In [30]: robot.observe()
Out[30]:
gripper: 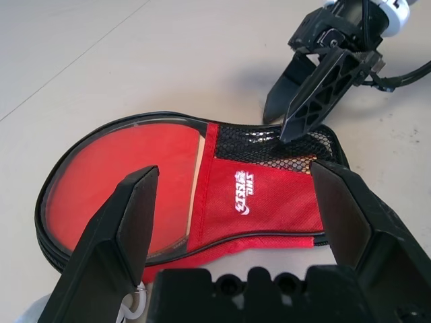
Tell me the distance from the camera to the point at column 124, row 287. 3.4 inches.
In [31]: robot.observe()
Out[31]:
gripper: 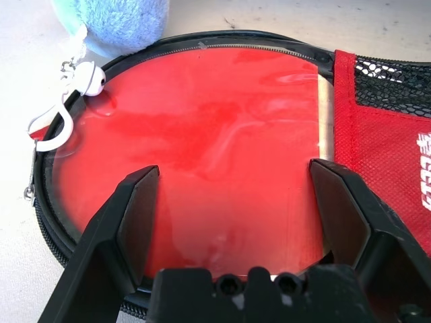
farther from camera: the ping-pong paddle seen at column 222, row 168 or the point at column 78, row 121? The point at column 78, row 121.
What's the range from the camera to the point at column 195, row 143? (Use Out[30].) 11.2 inches.
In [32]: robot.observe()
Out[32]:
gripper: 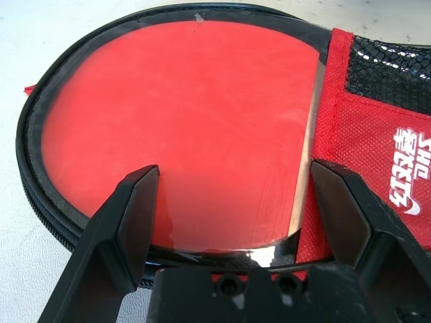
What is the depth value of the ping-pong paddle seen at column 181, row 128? 5.6 inches.
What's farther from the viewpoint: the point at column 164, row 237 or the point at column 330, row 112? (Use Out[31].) The point at column 330, row 112.
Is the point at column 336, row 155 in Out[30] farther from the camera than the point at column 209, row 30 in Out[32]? Yes.
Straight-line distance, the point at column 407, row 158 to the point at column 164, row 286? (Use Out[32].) 4.7 inches.
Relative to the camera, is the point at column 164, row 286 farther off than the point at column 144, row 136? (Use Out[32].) No.
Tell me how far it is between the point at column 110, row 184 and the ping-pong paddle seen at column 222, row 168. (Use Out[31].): 2.4 inches.
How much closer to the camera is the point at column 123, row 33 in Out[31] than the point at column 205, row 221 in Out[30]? 1.4 inches.
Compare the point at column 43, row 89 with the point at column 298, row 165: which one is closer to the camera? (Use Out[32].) The point at column 298, row 165.
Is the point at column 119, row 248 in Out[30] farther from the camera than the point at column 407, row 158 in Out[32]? No.
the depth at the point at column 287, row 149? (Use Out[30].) 10.1 inches.
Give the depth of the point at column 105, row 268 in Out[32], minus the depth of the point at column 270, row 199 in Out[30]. -5.8 inches.
